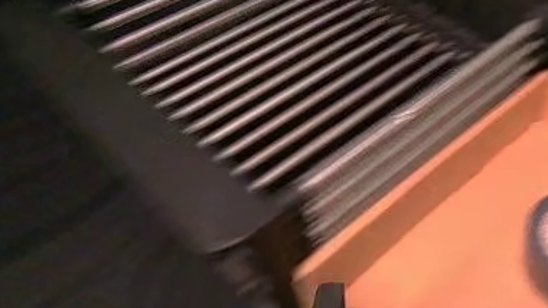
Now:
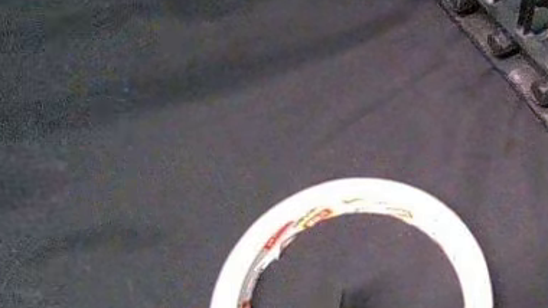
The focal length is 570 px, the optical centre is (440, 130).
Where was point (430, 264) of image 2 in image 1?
out of view
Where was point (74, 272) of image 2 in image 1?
out of view
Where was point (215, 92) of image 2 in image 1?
out of view
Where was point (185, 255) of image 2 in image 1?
out of view
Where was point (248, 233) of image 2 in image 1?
out of view
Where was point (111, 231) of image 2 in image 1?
out of view
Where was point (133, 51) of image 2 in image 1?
out of view
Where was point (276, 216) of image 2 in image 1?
out of view
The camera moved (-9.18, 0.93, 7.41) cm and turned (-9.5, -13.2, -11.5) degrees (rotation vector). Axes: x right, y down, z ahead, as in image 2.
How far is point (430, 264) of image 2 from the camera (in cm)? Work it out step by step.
Match in image 1: out of view, so can't triangulate
Depth ≈ 20.4 cm
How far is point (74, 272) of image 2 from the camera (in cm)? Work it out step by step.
Match in image 1: out of view, so can't triangulate
Depth ≈ 20.3 cm
